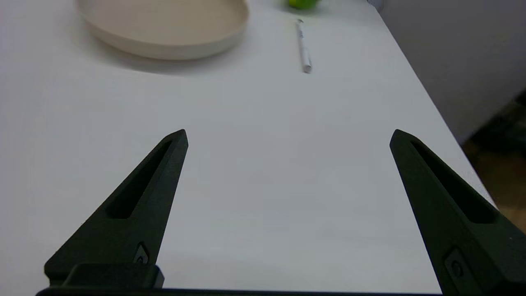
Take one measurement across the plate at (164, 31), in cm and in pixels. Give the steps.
Actual span ~ 17.4 cm
Edges: (91, 30), (245, 30)
Span in the image = 245 - 91 = 154 px
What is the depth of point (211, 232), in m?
0.191
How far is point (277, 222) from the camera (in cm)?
20.5
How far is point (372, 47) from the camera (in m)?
0.427
